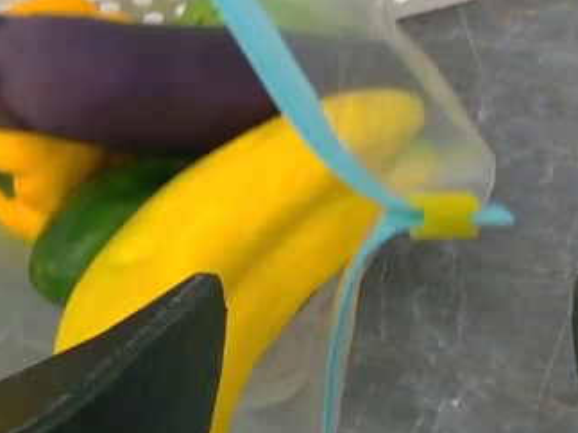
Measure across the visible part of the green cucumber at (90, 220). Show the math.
Physical size: about 5.1 cm
Edge pixels: (34, 285), (146, 158)
Size in pixels = sqrt((146 - 34)^2 + (285 - 158)^2) = 169 px
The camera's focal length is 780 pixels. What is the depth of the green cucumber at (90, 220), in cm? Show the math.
Depth = focal length * physical size / size in pixels = 780 * 5.1 / 169 = 23.5 cm
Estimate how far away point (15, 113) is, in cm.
21.3
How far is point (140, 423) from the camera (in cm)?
9.8
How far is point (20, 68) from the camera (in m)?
0.208
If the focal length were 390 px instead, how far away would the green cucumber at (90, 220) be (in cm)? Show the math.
Depth = focal length * physical size / size in pixels = 390 * 5.1 / 169 = 11.8 cm
